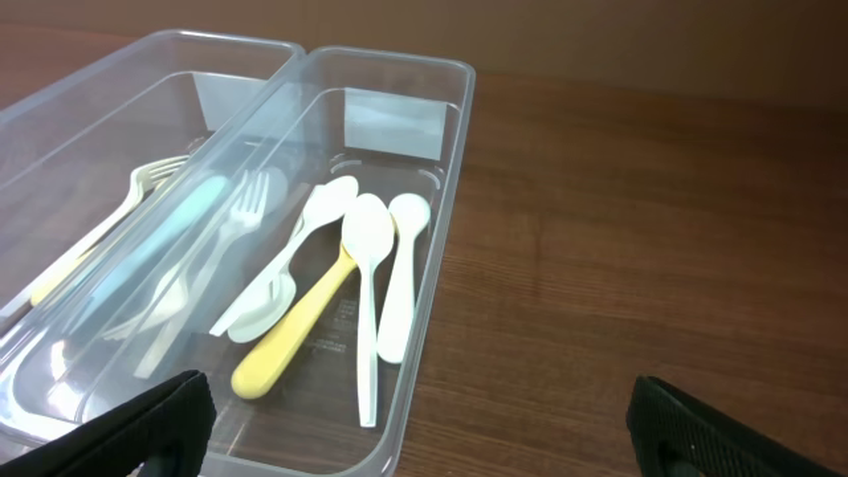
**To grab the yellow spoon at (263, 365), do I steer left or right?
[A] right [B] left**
B

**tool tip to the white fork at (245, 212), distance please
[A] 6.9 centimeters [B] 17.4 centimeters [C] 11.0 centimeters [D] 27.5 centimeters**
D

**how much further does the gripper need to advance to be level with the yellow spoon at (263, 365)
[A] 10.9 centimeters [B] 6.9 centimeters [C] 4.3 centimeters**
A

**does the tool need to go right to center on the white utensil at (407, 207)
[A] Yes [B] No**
B

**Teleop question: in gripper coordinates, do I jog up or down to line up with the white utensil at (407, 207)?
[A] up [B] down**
B

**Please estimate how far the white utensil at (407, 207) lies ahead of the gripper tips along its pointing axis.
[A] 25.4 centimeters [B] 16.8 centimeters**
A

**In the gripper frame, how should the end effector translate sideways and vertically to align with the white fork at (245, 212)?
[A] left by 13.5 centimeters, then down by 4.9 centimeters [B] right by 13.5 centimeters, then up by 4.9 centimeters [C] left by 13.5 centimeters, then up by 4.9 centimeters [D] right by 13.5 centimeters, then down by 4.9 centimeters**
A

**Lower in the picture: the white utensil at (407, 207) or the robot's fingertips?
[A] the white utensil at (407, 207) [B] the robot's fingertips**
B

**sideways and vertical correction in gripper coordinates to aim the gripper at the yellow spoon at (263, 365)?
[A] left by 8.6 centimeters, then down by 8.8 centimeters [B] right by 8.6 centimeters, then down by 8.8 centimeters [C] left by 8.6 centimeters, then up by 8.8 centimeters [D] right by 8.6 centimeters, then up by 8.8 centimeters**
A

